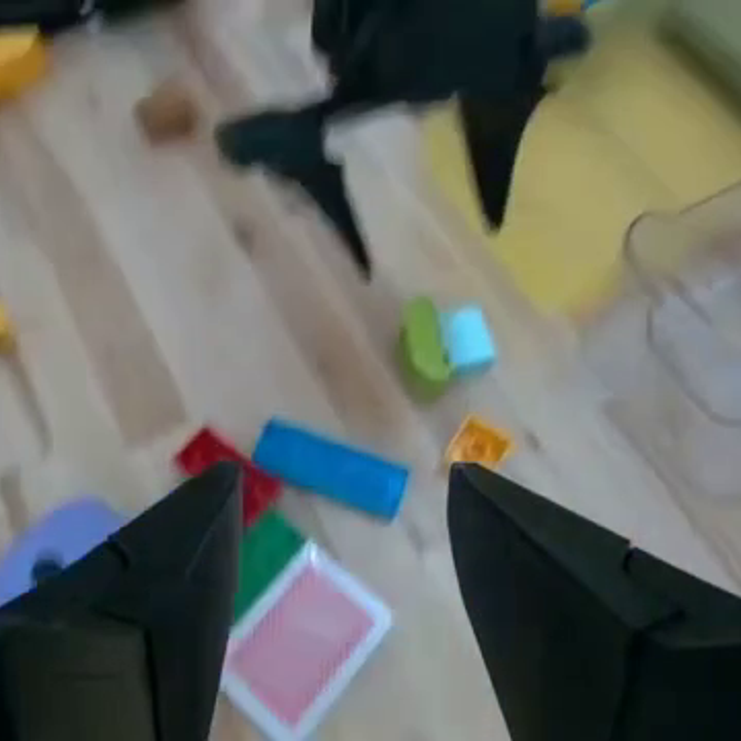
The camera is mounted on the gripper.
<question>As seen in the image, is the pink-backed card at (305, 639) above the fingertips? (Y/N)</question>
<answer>N.</answer>
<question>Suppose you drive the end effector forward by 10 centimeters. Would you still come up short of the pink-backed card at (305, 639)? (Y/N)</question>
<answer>Y.</answer>
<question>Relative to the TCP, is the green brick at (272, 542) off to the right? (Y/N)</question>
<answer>N.</answer>
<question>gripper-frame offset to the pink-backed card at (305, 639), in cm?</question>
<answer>Right: 0.1 centimeters / down: 21.6 centimeters / forward: 20.2 centimeters.</answer>
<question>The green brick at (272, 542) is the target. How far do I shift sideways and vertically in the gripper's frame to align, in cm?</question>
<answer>Left: 1.8 centimeters / down: 17.9 centimeters.</answer>
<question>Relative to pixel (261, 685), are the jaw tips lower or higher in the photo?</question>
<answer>Higher.</answer>
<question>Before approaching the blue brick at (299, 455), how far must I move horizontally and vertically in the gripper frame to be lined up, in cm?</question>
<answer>Left: 0.2 centimeters / down: 14.3 centimeters.</answer>
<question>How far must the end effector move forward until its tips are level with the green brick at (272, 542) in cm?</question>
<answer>24.1 centimeters.</answer>
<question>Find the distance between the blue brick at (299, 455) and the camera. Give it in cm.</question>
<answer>42.4 centimeters.</answer>
